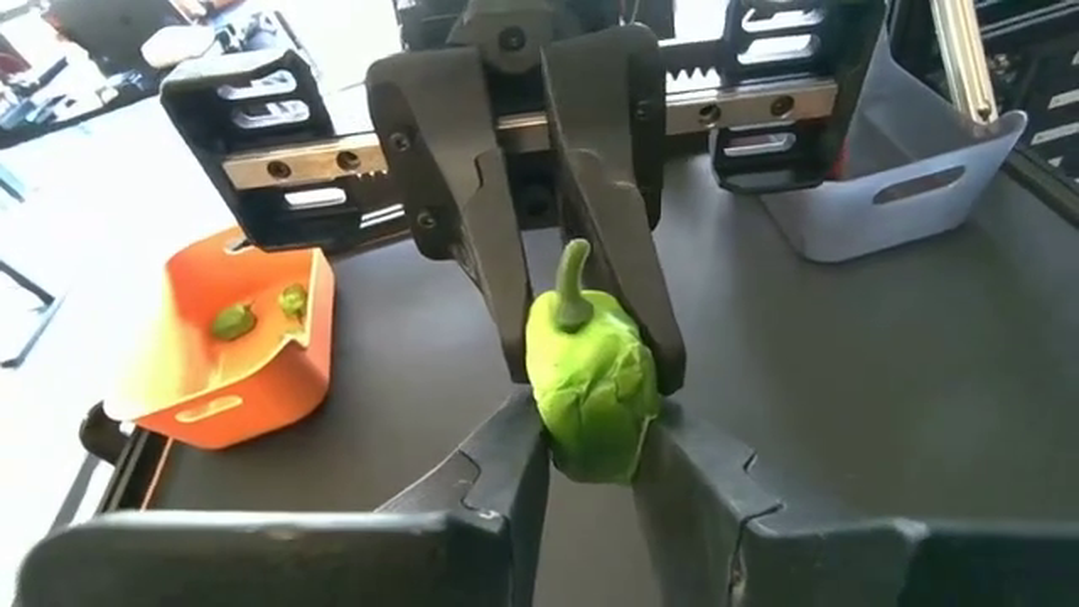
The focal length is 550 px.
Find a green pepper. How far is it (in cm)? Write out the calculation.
Location: (589, 375)
Opposite edges: (529, 383), (648, 347)
Size in pixels = sqrt((648 - 529)**2 + (383 - 347)**2) = 124 px
Physical size ~ 2.0 cm
Distance = focal length * physical size / size in pixels = 550 * 2.0 / 124 = 8.9 cm
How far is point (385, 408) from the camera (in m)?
0.419
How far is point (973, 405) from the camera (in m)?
0.306
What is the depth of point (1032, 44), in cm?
49.5
